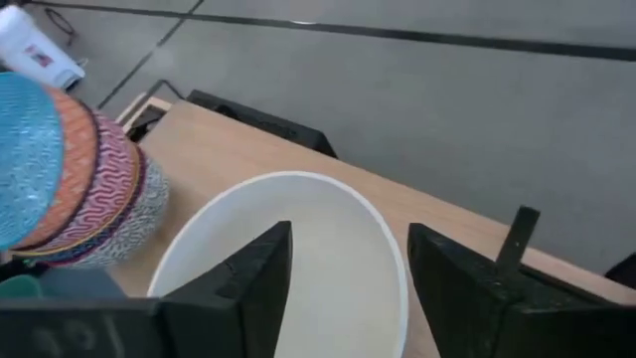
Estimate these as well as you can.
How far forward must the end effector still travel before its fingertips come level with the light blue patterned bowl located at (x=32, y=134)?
Roughly 11.4 centimetres ahead of the tips.

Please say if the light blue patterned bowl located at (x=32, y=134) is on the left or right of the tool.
For the light blue patterned bowl located at (x=32, y=134), it's left.

